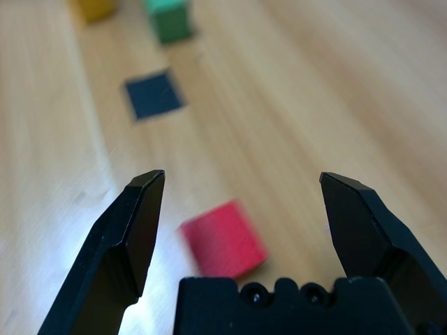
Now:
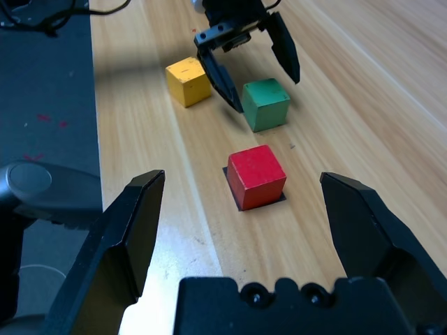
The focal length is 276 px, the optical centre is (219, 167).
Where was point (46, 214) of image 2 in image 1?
out of view
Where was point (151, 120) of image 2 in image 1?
[47, 40]
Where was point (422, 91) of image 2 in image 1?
out of view
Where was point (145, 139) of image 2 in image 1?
[40, 60]
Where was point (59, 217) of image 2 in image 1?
out of view
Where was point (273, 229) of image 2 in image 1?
[173, 132]
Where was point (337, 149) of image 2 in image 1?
[246, 53]
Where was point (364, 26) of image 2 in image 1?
out of view
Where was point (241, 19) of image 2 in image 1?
out of view
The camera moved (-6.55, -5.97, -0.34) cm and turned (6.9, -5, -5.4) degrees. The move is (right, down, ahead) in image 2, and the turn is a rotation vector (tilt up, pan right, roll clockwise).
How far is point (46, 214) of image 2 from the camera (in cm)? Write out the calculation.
Same point in image 1: out of view, so can't triangulate
Estimated depth ≈ 41.6 cm
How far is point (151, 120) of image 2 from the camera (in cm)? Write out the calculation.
Same point in image 1: (47, 40)
Lens distortion: small
Corrected for the turn = (47, 40) rotated by (-6.9, 5, 5.4) degrees = (96, 70)
Parallax in x = 96 − 151 = -55 px
Pixels from centre = 96 − 219 = -123 px
Depth = (focal length × move right − pixels from centre × move ahead) / parallax = (276 × (-6.55) − (-123) × (-0.34)) / (-55) = (-1807.8 − 41.82) / (-55) = -1849.62 / (-55) = 33.6 cm
